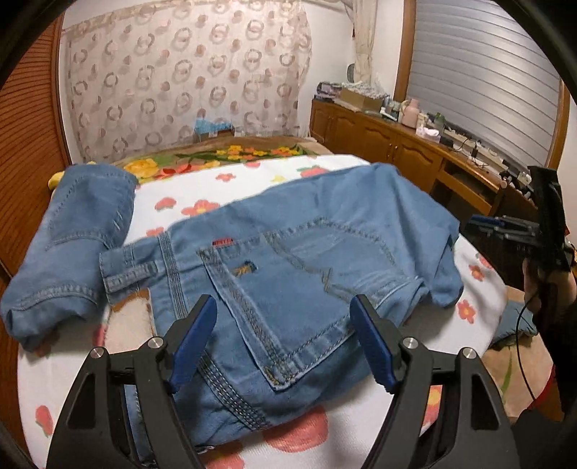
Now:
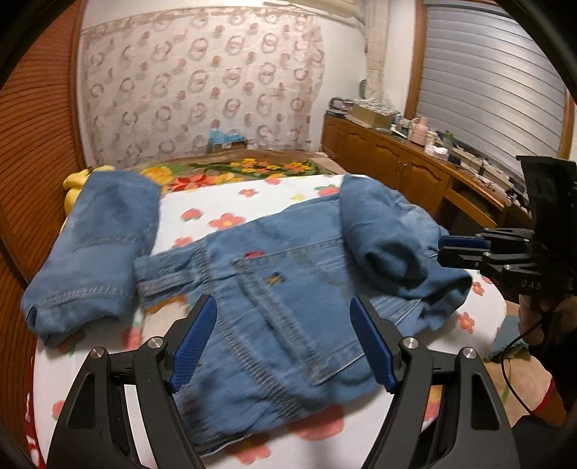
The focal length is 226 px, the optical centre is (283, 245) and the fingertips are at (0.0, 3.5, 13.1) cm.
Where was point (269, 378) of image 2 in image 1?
[225, 384]
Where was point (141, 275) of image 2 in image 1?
[106, 271]
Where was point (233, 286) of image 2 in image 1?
[199, 279]
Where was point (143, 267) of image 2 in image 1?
[107, 261]
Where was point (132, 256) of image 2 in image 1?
[98, 251]
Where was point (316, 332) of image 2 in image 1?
[285, 326]
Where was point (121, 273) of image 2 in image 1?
[87, 269]
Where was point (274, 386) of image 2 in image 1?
[231, 393]
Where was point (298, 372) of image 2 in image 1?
[258, 375]
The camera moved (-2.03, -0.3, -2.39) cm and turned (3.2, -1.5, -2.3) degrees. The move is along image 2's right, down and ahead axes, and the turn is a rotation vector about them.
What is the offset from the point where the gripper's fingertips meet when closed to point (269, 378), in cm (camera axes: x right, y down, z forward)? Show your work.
Match in image 1: (225, 384)
Lens distortion: too large to triangulate
Depth ≈ 13.0 cm
Right of the camera ≈ -0.9 cm
Down from the camera ≈ 8.8 cm
Offset = (right, down, depth) − fingertips = (-0.9, 8.8, 13.0) − (0.0, 3.5, 13.1) = (-0.9, 5.3, -0.1) cm
Would the fingertips close on that exact spot? no
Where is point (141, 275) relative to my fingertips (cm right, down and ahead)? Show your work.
Match in image 1: (106, 271)
Lens distortion: too large to triangulate
Depth ≈ 17.9 cm
Right of the camera ≈ -13.2 cm
Down from the camera ≈ 2.8 cm
Offset = (right, down, depth) − fingertips = (-13.2, 2.8, 17.9) − (0.0, 3.5, 13.1) = (-13.2, -0.7, 4.8) cm
Would the fingertips close on that exact spot? no
